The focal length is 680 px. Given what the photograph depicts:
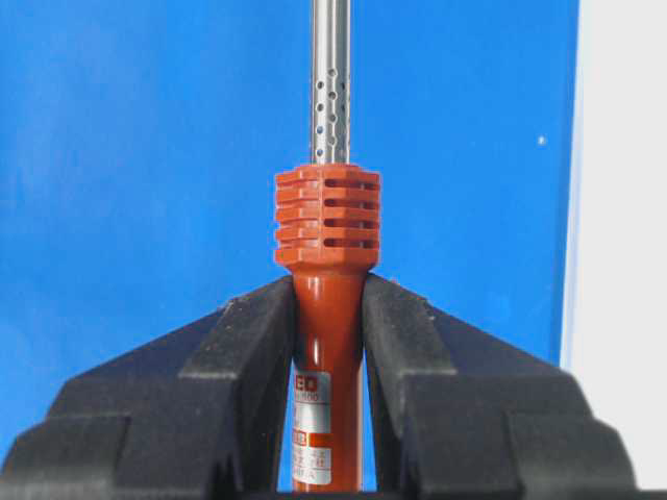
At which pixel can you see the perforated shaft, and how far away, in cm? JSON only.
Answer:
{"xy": [330, 84], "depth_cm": 15.3}

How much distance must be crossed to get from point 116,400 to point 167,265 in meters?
0.226

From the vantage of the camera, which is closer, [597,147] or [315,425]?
[315,425]

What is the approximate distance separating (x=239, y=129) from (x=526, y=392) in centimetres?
23.7

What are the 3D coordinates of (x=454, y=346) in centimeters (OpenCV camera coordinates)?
(1.8, 1.3, 10.0)

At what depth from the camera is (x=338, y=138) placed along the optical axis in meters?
0.154

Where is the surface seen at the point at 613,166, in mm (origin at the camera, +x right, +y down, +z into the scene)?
(124, -41, 296)

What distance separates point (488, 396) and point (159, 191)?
9.56 inches

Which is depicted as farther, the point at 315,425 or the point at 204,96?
the point at 204,96

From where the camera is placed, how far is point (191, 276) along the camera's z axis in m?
0.299

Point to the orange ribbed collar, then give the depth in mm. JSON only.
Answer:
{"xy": [328, 218], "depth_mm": 146}

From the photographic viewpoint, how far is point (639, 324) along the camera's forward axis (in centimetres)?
29.8

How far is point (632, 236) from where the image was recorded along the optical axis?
11.67 inches

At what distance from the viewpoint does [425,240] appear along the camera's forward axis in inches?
11.58

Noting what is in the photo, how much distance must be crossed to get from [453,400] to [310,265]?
7.2cm

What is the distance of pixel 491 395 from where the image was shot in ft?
0.264

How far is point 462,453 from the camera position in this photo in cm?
7.2

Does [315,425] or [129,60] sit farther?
[129,60]

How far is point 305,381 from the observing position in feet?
0.499
